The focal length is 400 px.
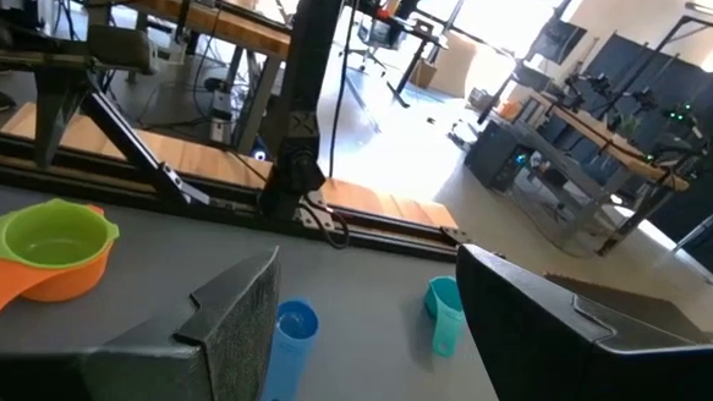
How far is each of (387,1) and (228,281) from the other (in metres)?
4.178

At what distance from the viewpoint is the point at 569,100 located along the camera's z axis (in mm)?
3570

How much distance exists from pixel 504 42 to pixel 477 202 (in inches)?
83.44

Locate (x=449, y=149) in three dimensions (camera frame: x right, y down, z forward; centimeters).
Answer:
(90.0, -49.5, 391.7)

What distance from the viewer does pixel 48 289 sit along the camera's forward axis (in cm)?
32.9

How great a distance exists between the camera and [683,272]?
13.248 ft

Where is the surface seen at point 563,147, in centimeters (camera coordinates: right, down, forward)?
(186.8, -48.2, 366.2)

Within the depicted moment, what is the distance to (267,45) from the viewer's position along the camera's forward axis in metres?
1.339

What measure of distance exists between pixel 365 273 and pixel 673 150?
11.234ft

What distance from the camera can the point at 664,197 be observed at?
3215mm

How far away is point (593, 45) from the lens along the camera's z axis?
13.177 feet

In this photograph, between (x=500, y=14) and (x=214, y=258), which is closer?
(x=214, y=258)

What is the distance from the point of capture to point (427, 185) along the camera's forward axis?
3036mm

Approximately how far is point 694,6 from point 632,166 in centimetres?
181.2

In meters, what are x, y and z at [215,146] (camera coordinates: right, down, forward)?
(-0.643, -0.248, 1.793)

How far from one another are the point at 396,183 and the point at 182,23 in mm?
1865

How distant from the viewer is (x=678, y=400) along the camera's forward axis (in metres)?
0.047

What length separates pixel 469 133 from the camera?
421.5 centimetres

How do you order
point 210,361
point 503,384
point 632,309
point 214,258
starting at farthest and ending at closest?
1. point 632,309
2. point 214,258
3. point 503,384
4. point 210,361

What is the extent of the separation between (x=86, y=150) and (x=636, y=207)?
13.183 ft

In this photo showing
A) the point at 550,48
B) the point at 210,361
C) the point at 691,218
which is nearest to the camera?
the point at 210,361

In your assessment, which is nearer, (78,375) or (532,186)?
(78,375)
